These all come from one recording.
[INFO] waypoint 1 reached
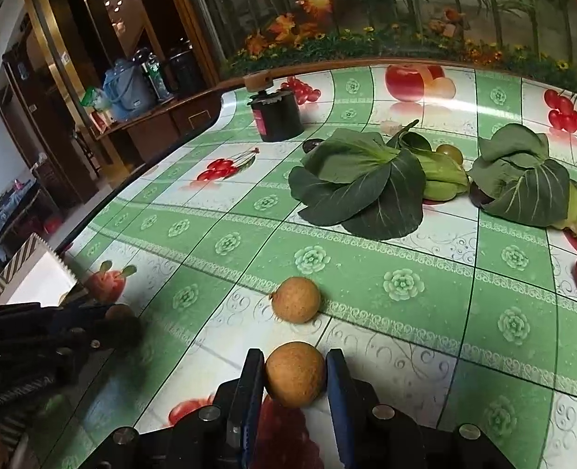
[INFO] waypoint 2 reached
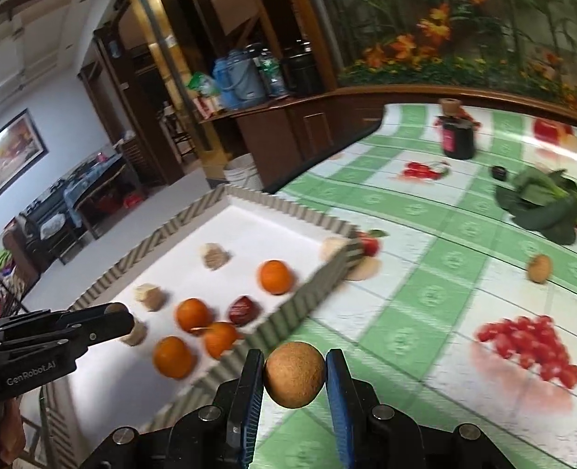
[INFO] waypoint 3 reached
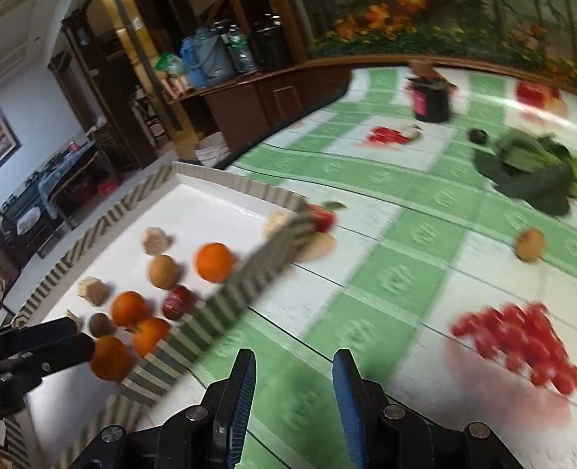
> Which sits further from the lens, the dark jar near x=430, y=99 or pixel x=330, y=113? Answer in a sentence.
It's pixel x=330, y=113.
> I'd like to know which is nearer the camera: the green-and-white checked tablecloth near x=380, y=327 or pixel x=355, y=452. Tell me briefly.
Should be pixel x=355, y=452.
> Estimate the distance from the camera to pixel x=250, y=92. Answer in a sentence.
I'd say 1303 mm.
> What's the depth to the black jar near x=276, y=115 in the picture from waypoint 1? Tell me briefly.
Looks like 325 mm.
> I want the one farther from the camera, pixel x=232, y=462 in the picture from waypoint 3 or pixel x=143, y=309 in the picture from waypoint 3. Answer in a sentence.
Pixel x=143, y=309 in the picture from waypoint 3 is further away.
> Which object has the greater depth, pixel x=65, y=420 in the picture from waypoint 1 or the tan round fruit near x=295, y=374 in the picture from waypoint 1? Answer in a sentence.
Pixel x=65, y=420 in the picture from waypoint 1 is deeper.
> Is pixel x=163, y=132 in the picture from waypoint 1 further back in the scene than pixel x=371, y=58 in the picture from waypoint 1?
yes
